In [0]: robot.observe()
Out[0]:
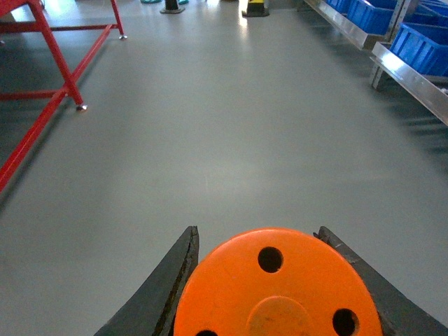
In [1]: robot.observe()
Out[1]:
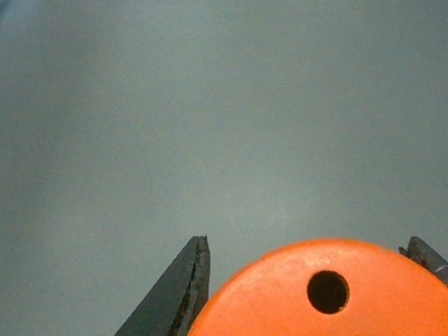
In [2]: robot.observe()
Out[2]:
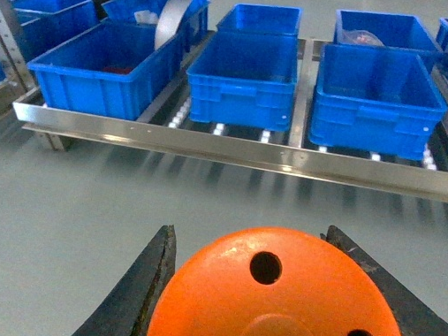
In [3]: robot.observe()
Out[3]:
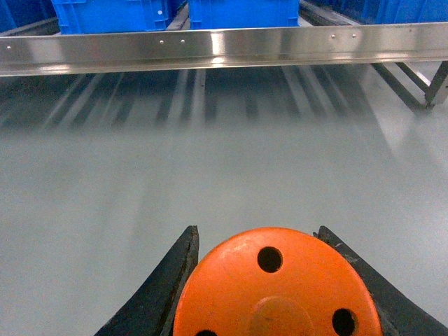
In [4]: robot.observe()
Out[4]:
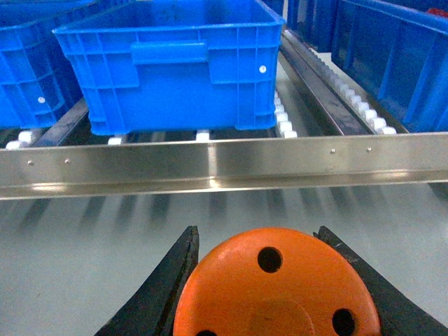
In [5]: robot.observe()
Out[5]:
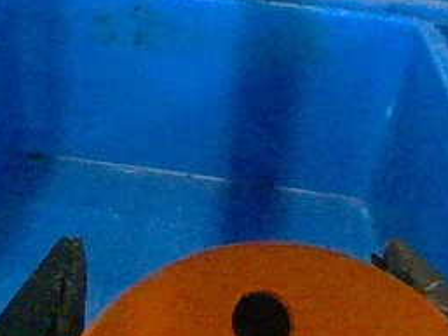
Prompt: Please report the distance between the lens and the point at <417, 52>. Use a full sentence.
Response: The distance between the lens and the point at <417, 52> is 49 centimeters.

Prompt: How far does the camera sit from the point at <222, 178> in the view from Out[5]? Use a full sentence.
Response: Judging by eye, the point at <222, 178> in the view from Out[5] is 59 centimeters from the camera.

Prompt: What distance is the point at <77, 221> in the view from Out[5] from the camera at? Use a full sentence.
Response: The depth at the point at <77, 221> in the view from Out[5] is 53 centimeters.

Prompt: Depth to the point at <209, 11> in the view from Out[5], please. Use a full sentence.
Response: The range from the camera to the point at <209, 11> in the view from Out[5] is 51 centimeters.

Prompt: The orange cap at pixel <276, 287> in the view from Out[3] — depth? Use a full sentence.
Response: Judging by eye, the orange cap at pixel <276, 287> in the view from Out[3] is 6 centimeters from the camera.

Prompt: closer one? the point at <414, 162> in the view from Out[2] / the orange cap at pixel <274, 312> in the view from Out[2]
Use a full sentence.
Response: The nearer to the camera, of the point at <414, 162> in the view from Out[2] and the orange cap at pixel <274, 312> in the view from Out[2], is the orange cap at pixel <274, 312> in the view from Out[2].

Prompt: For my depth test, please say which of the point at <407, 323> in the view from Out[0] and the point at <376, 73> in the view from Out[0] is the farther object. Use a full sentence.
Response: Given the point at <407, 323> in the view from Out[0] and the point at <376, 73> in the view from Out[0], the farther one from the lens is the point at <376, 73> in the view from Out[0].

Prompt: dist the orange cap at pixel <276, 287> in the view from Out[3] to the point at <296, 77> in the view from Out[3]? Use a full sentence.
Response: The straight-line distance between the orange cap at pixel <276, 287> in the view from Out[3] and the point at <296, 77> in the view from Out[3] is 142 centimeters.

